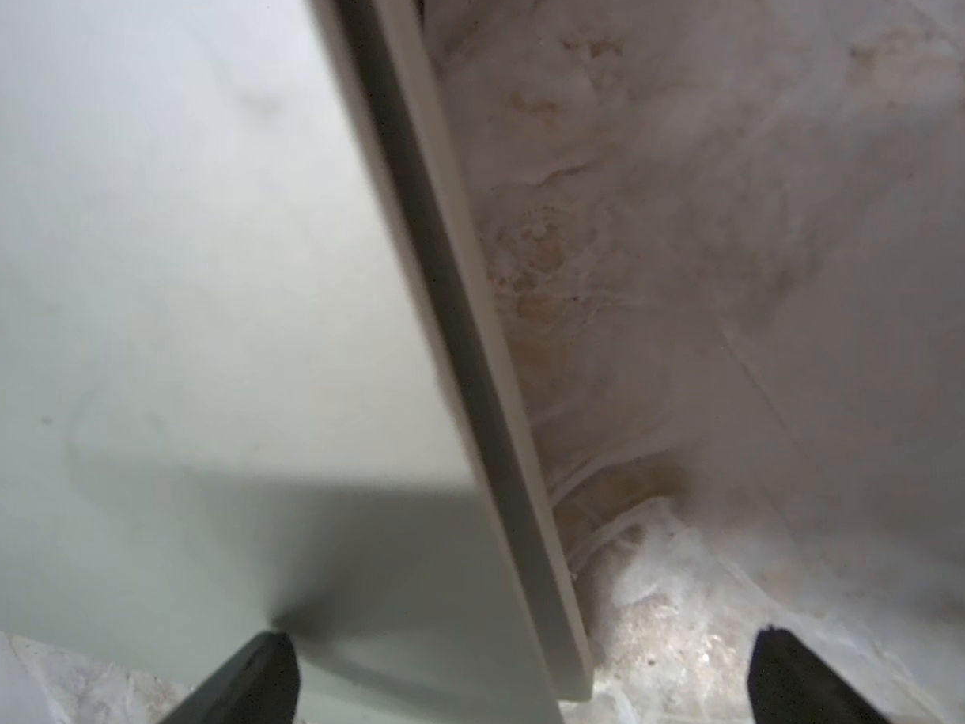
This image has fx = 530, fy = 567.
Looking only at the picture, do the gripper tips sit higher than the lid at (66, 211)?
no
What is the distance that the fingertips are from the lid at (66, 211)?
0.089 m
